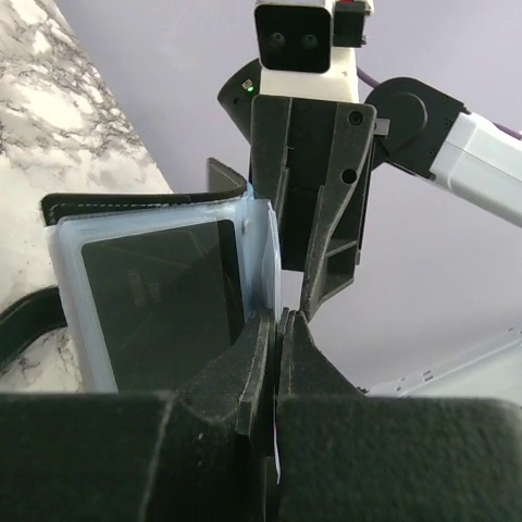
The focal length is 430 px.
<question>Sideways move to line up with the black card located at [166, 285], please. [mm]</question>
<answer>left by 41</answer>
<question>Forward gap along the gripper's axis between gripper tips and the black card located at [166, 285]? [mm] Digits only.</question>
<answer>12</answer>
